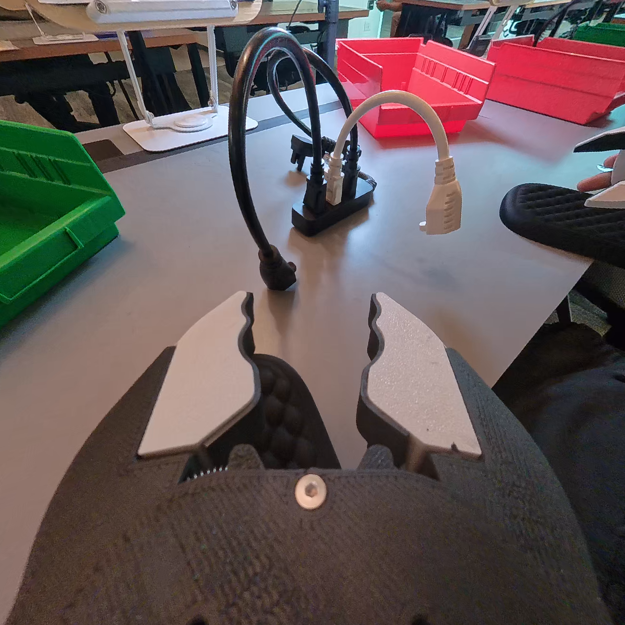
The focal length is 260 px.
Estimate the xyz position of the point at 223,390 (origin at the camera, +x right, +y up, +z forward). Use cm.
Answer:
(-2.5, -2.2, 7.5)

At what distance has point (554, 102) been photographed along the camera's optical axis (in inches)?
23.14

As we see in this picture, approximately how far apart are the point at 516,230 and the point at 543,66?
553 millimetres

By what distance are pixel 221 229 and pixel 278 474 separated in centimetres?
32.5

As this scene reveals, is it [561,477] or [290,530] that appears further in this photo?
[561,477]

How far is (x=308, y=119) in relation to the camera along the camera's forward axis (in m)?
0.566

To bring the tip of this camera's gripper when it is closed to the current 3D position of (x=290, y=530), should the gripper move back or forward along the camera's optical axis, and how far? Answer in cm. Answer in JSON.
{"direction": "back", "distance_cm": 9.9}

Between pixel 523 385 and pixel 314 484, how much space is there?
0.880ft

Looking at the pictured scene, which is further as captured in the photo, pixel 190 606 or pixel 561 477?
pixel 561 477

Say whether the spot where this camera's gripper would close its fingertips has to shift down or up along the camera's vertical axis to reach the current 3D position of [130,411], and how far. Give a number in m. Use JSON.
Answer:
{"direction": "down", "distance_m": 0.035}

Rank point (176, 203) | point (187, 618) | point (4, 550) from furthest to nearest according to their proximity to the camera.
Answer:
1. point (176, 203)
2. point (4, 550)
3. point (187, 618)

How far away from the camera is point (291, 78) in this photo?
6.481 feet

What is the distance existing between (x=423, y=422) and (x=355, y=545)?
3.3cm

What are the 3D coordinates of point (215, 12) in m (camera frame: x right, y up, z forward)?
(-0.151, 0.464, 0.406)

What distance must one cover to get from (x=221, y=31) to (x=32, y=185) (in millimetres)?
1736

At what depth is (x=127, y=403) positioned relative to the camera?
0.071 m

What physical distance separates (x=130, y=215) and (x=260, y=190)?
175 millimetres

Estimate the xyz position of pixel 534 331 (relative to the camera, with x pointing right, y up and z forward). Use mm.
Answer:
(204, -17, 241)

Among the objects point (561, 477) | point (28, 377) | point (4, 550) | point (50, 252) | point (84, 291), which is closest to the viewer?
point (4, 550)

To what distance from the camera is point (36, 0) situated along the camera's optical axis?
12.26 inches

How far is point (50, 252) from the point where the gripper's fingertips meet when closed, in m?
0.257

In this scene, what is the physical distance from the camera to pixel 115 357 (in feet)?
0.717

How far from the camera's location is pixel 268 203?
36.4 cm

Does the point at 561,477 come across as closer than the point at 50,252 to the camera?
Yes

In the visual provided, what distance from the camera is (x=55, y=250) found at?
23.9 cm

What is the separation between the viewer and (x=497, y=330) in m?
0.242

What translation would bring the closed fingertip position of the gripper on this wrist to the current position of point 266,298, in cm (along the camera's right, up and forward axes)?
(-4.6, 0.4, 11.6)
